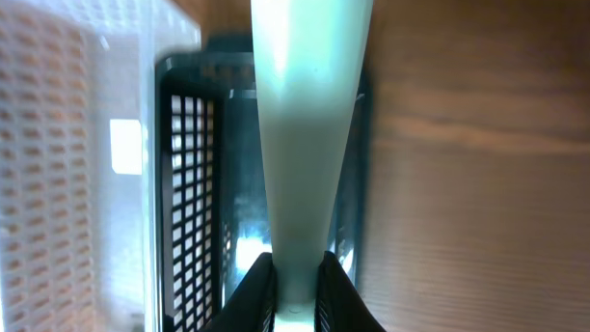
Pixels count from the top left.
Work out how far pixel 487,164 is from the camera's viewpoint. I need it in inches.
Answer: approx. 9.5 inches
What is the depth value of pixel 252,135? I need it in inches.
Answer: approx. 10.2 inches
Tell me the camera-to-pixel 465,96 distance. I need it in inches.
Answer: approx. 9.4 inches
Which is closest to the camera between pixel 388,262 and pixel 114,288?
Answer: pixel 388,262
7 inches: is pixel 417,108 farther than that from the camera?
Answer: yes
